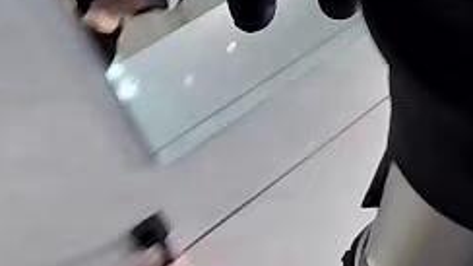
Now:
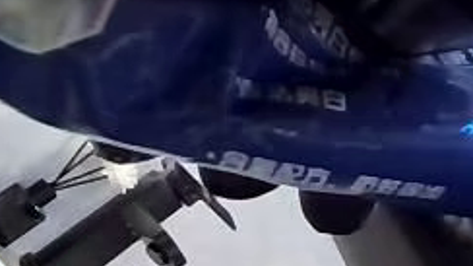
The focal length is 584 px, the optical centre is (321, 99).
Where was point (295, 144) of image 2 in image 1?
moved
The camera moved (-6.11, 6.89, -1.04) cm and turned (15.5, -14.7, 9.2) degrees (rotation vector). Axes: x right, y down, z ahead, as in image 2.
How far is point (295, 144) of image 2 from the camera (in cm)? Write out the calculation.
Match in image 1: it moved, so can't triangulate
Depth by eye ≈ 9.2 cm
